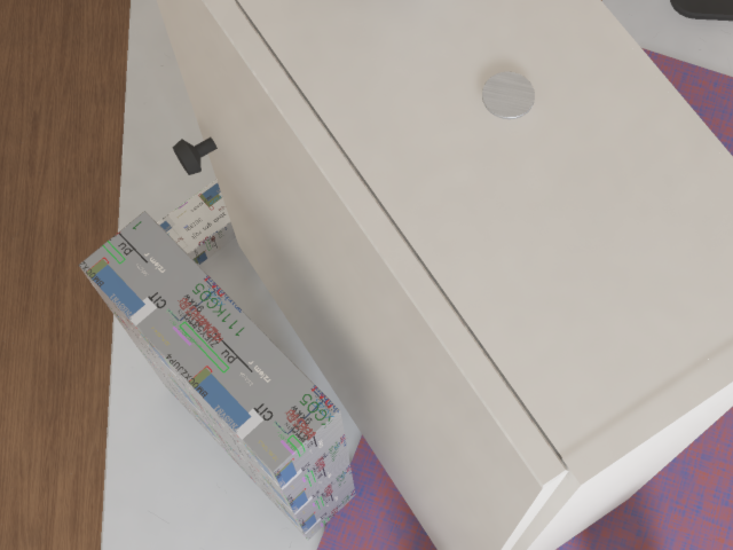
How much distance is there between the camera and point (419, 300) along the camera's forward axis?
51.9 centimetres

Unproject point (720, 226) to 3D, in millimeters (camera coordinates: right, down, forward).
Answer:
(167, -23, 529)

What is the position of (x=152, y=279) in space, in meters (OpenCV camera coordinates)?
(-0.142, 0.003, 0.758)

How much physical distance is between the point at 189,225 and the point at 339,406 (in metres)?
0.221

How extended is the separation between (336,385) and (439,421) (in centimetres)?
37.8

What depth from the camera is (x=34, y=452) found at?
70.24 inches

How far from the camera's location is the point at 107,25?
206.0 cm

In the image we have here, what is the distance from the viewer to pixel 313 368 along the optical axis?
1055mm

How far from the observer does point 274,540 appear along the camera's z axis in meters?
1.000

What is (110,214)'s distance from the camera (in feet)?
6.319

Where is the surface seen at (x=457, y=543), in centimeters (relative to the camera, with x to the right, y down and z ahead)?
(6.8, 20.1, 84.4)

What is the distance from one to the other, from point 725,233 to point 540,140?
98 millimetres

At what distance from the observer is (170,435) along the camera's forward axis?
103.6 centimetres

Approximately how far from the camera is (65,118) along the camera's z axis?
6.541ft

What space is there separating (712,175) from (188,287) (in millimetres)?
362

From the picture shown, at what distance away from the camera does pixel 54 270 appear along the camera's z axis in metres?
1.892
